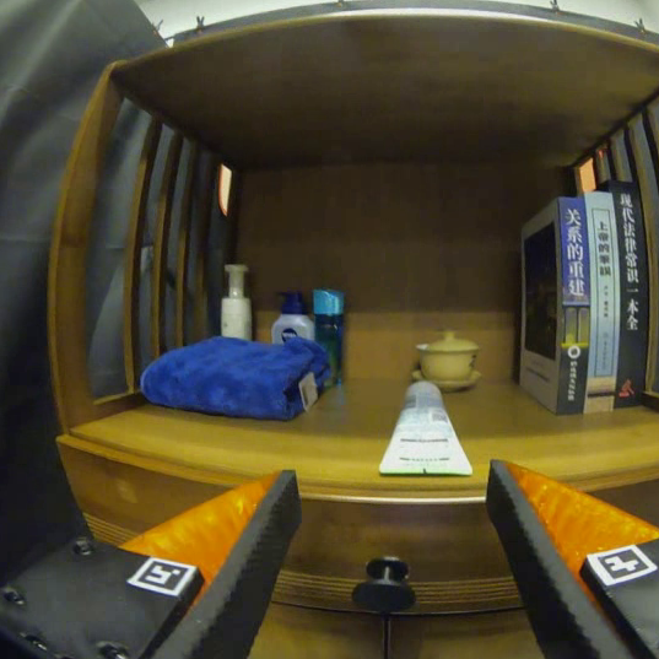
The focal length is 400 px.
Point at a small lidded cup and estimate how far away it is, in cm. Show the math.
Position in the image: (446, 358)
Endpoints: (417, 357), (477, 365)
Size in pixels = √((477 − 417)² + (365 − 357)²) = 61 px
True size ≈ 7.5 cm
Distance = focal length × true size ÷ size in pixels = 400 × 7.5 ÷ 61 = 49.2 cm
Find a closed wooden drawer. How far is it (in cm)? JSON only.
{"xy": [382, 543], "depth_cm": 20.5}
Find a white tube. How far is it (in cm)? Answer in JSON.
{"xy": [425, 432], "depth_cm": 27.9}
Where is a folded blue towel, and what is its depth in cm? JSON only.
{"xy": [237, 377], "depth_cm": 35.6}
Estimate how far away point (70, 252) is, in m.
0.27
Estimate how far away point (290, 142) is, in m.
0.49
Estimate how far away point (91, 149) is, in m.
0.27
